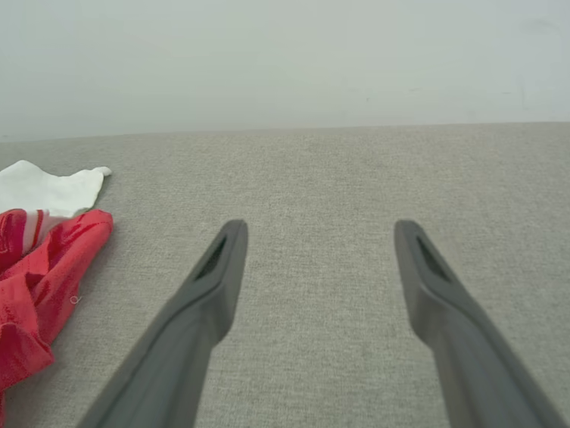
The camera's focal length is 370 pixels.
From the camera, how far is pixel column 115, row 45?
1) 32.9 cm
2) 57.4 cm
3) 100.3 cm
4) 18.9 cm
2) 57.4 cm
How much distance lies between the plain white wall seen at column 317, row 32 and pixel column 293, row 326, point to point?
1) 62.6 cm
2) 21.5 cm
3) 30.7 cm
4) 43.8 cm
4) 43.8 cm
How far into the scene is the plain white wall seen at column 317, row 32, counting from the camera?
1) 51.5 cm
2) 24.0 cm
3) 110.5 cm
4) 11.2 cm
1) 51.5 cm
